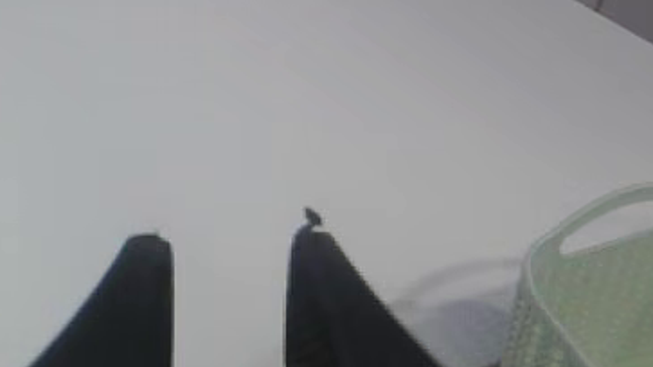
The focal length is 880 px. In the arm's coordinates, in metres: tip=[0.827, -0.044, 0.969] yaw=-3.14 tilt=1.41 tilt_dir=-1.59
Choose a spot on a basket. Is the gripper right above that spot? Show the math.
Basket: at (646, 337)
Going straight down, the gripper lands: below the picture
Offset right in the picture ≈ 0.213 m
Offset up in the picture ≈ 0.190 m
Picture right, in the arm's axes = (cos(yaw), sin(yaw)) = (cos(-3.14), sin(-3.14)) = (-1.000, -0.002)
Picture up, in the arm's axes = (-sin(yaw), cos(yaw)) = (0.002, -1.000)
Move = offset right × picture right + offset up × picture up = 0.213 × (-1.000, -0.002) + 0.190 × (0.002, -1.000) = (-0.213, -0.190) m
Goal = tip + move = (0.827, -0.044) + (-0.213, -0.190) = (0.614, -0.234) m
Distance to move = √((-0.213)² + (-0.190)²) = 0.285 m
Lined up (within 0.02 m)? 0.285 ≥ 0.02, so no
